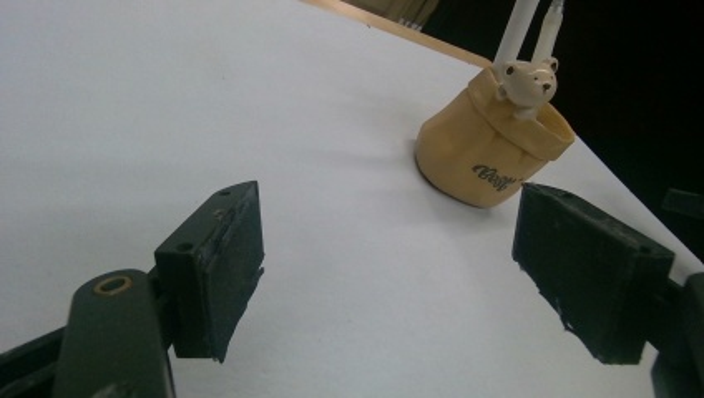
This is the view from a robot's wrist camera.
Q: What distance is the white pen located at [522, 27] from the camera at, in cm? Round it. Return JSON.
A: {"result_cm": 23}
